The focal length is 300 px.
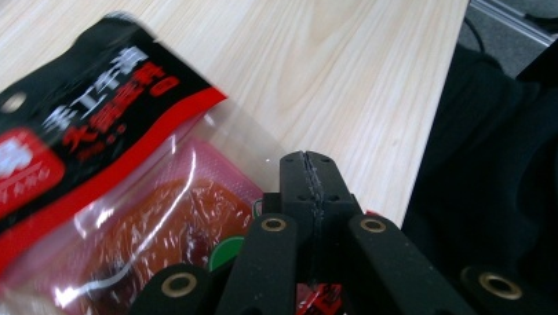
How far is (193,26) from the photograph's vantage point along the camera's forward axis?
14.1 cm

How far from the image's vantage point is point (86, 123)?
0.353ft

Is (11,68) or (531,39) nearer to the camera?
(11,68)

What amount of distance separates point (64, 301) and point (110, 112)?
0.220 ft

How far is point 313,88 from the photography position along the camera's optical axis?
0.14m

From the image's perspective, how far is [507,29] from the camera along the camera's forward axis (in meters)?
1.06

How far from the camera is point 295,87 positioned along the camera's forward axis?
0.460ft

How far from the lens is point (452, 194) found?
21.3cm

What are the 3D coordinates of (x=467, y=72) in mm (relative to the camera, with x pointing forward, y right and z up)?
(243, 154, 70)

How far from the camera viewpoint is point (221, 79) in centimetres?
13.6

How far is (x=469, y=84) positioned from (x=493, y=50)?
103.4cm

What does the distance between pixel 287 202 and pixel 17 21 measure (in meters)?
0.14

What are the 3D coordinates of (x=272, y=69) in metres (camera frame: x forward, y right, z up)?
(0.141, -0.003, 0.042)

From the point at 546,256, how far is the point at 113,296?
0.730ft

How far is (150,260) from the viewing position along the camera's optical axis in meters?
0.10

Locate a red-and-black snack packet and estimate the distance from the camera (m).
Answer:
(90, 164), 0.102 m

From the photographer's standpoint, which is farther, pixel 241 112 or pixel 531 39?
pixel 531 39

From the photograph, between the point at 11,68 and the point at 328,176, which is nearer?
the point at 328,176
